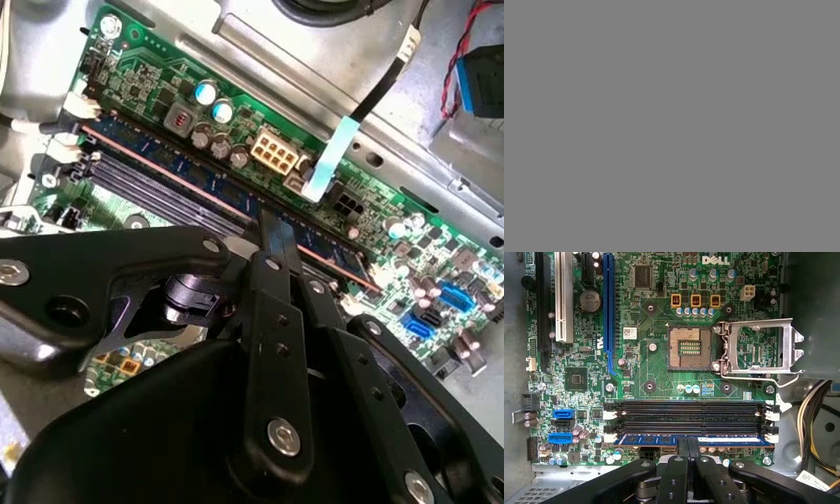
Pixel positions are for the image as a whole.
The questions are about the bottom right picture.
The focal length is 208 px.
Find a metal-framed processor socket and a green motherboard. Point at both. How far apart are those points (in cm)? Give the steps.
Metal-framed processor socket: pixel (687, 347), depth ≈ 20.0 cm
Green motherboard: pixel (656, 367), depth ≈ 20.2 cm
Difference in the image plane ≈ 3.5 cm
Depth difference = 20.2 − 20.0 = 0.2 cm
Total distance = √(difference in the image plane² + depth difference²) = √(3.5² + 0.2²) = 3.5 cm
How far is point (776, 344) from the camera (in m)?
0.200
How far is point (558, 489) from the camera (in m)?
0.201
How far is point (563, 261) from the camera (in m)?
0.181
